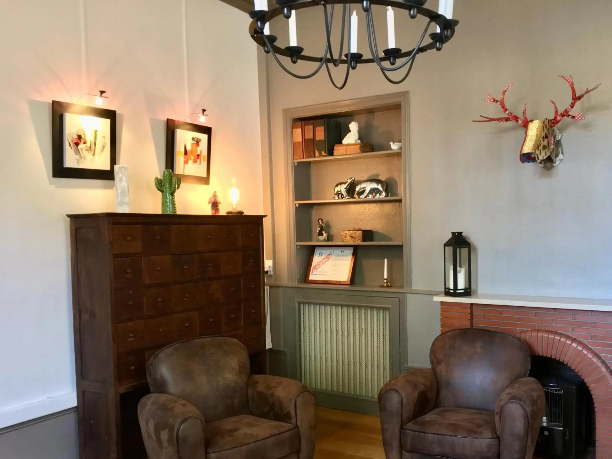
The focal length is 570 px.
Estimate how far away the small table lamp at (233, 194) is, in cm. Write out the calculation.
Opposite edges: (235, 178), (234, 215)
Real size ≈ 28.4 cm
Size in pixels = √((235 - 234)² + (215 - 178)²) = 37 px
Depth = focal length · real size / size in pixels = 570 · 28.4 / 37 = 437.5 cm
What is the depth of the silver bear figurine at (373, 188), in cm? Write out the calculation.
Opposite edges: (355, 189), (386, 188)
Real size ≈ 25.9 cm
Size in pixels = √((386 - 355)² + (189 - 188)²) = 31 px
Depth = focal length · real size / size in pixels = 570 · 25.9 / 31 = 476.2 cm
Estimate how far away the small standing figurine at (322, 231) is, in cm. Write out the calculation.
Opposite edges: (322, 218), (322, 241)
Real size ≈ 19.9 cm
Size in pixels = 241 - 218 = 23 px
Depth = focal length · real size / size in pixels = 570 · 19.9 / 23 = 493.2 cm
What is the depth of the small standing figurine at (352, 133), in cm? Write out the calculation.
Opposite edges: (352, 121), (352, 143)
Real size ≈ 18.2 cm
Size in pixels = 143 - 121 = 22 px
Depth = focal length · real size / size in pixels = 570 · 18.2 / 22 = 471.5 cm
